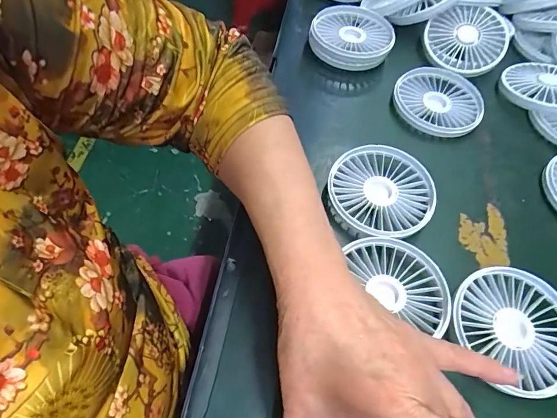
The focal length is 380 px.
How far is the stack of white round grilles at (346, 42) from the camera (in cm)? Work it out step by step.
Opposite edges: (308, 38), (395, 38)
Real span ≈ 9.8 cm
Span in pixels = 395 - 308 = 87 px
Distance = focal length * real span / span in pixels = 380 * 9.8 / 87 = 42.8 cm
